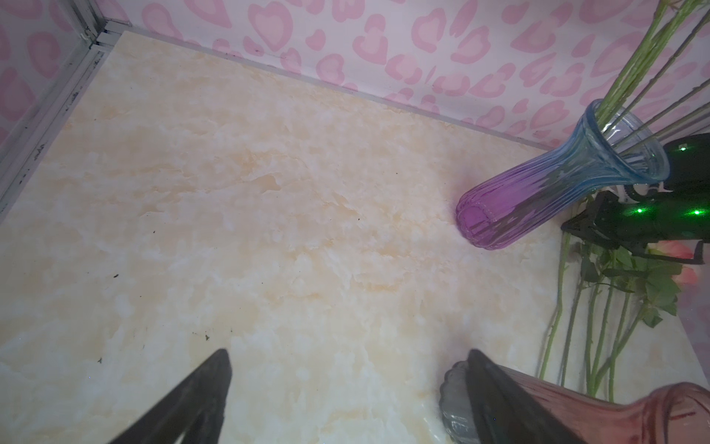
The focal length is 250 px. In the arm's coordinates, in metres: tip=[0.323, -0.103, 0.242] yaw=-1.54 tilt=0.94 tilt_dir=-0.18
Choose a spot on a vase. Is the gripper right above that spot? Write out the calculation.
Vase: at (516, 201)
Where the gripper would land: (288, 355)
Error right in the image: about 0.295 m
Error up in the image: about 0.183 m
Image right, in the arm's axes = (cos(yaw), sin(yaw)) = (cos(-1.54), sin(-1.54)) = (0.031, -1.000)
Image up, in the arm's axes = (-sin(yaw), cos(yaw)) = (1.000, 0.031)
Move = error right * image right + error up * image up = 0.295 * (0.031, -1.000) + 0.183 * (1.000, 0.031) = (0.192, -0.289) m
Target = tip + move = (0.323, -0.103) + (0.192, -0.289) = (0.515, -0.392) m
Distance to move = sqrt(0.192^2 + (-0.289)^2) = 0.347 m
Lined up (within 0.02 m)? 0.347 >= 0.02, so no
